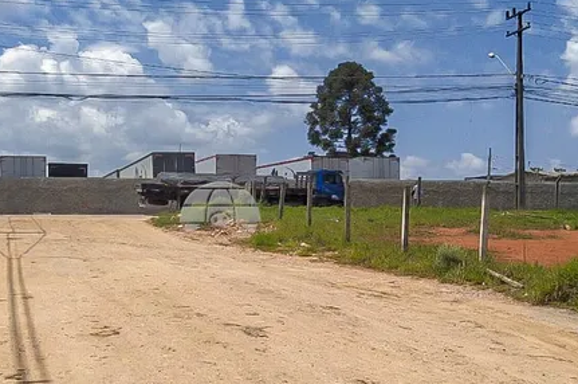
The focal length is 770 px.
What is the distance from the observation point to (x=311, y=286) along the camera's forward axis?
515 inches

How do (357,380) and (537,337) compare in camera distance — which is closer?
(357,380)

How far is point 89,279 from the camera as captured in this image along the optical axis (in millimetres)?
13023

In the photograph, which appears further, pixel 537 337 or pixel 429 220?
pixel 429 220

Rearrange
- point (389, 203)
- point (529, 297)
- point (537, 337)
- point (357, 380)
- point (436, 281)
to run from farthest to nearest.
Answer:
point (389, 203)
point (436, 281)
point (529, 297)
point (537, 337)
point (357, 380)

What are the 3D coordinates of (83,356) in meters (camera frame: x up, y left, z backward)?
(-1.57, 1.96, -7.22)

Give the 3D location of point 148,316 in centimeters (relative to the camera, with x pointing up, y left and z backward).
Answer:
(-154, 175, -944)

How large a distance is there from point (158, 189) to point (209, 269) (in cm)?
2641

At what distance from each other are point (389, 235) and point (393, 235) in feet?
0.62

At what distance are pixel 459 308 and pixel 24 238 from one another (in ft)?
53.0

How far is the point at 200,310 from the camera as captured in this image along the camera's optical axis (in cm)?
995

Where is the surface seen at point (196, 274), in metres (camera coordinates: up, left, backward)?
(-1.54, 1.72, -14.22)

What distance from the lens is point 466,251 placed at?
49.5 ft

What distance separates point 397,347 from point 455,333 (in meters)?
1.24

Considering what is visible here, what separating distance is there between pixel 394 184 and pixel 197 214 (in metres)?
24.9

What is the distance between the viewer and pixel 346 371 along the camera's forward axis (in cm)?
699

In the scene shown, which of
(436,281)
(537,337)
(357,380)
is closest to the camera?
(357,380)

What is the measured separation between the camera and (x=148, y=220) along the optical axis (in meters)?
35.8

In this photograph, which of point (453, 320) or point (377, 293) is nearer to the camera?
point (453, 320)

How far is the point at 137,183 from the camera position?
4855cm

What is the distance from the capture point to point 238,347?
7.81 metres

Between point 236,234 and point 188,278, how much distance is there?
38.3ft

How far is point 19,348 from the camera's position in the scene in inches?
297
